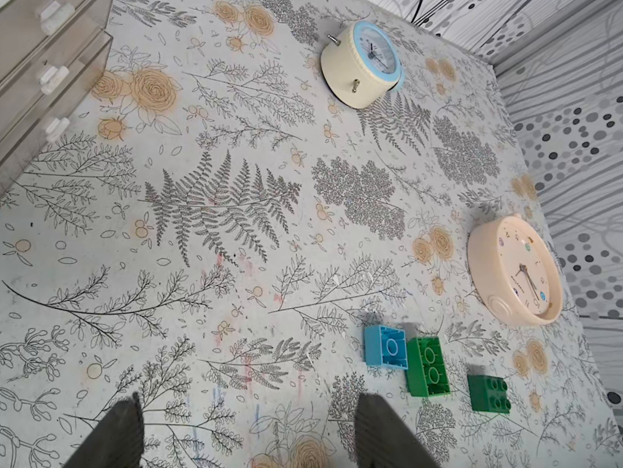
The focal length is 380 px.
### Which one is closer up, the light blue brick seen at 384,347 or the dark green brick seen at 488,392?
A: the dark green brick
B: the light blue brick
B

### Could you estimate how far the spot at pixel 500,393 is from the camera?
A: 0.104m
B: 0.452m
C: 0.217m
B

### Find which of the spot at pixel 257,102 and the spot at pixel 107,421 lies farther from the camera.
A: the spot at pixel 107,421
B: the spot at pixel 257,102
B

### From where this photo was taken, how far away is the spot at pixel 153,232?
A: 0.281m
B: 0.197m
A

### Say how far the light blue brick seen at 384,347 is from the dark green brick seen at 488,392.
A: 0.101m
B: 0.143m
B

